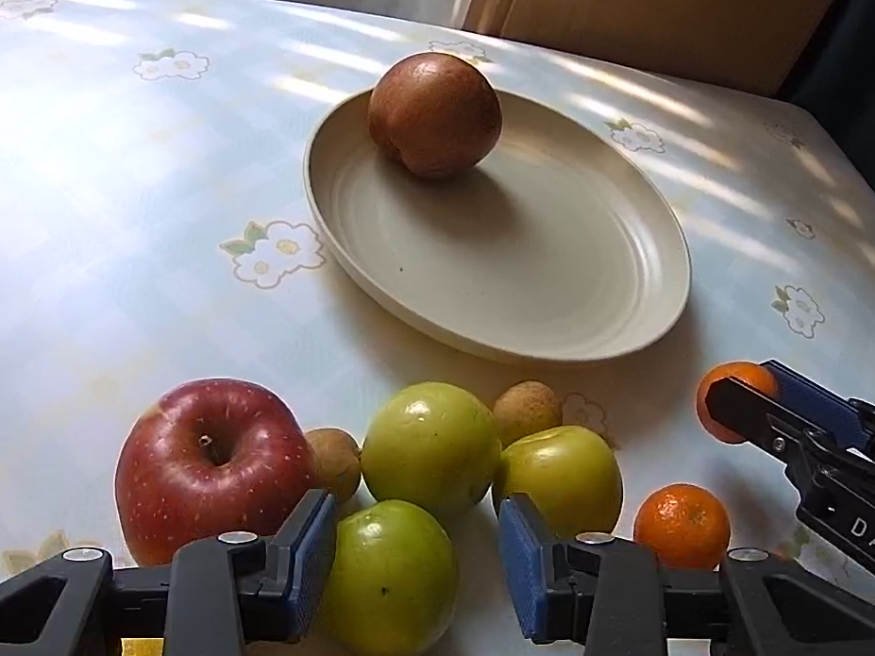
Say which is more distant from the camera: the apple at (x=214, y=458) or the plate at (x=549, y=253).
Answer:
The plate, by depth.
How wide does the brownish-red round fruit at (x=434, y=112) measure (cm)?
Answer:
About 6.4 centimetres, judging by the image.
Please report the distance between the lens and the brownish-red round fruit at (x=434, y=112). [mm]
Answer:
The brownish-red round fruit at (x=434, y=112) sits about 319 millimetres away.
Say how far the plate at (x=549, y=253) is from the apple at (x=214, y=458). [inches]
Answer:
Around 8.5 inches, point to point.
